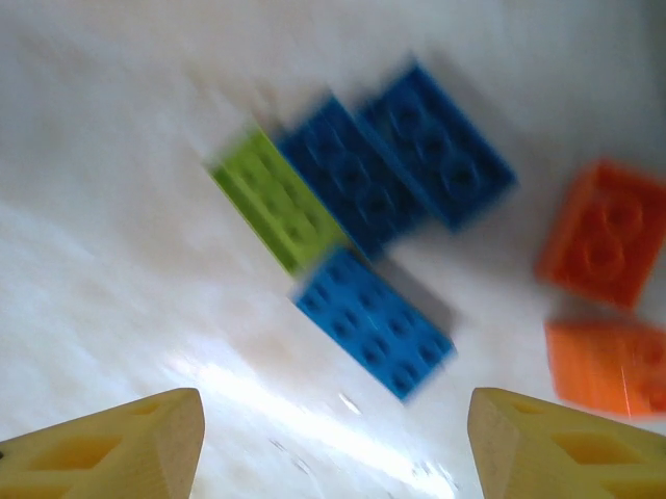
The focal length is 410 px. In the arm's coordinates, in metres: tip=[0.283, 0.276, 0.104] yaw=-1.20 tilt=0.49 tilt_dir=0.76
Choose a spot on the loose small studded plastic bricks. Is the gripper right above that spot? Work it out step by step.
Loose small studded plastic bricks: at (369, 317)
Going straight down, the gripper lands at: (370, 341)
Offset right in the image ≈ 0.000 m
Offset up in the image ≈ 0.010 m
Image right, in the arm's axes = (cos(yaw), sin(yaw)) = (cos(-1.20), sin(-1.20)) = (0.362, -0.932)
Image up, in the arm's axes = (-sin(yaw), cos(yaw)) = (0.932, 0.362)
Move = offset right * image right + offset up * image up = 0.000 * (0.362, -0.932) + 0.010 * (0.932, 0.362) = (0.009, 0.004) m
New position = tip + move = (0.283, 0.276) + (0.009, 0.004) = (0.292, 0.280) m
Length of the move = sqrt(0.009^2 + 0.004^2) = 0.010 m
Lined up (within 0.02 m)? 0.010 < 0.02, so yes
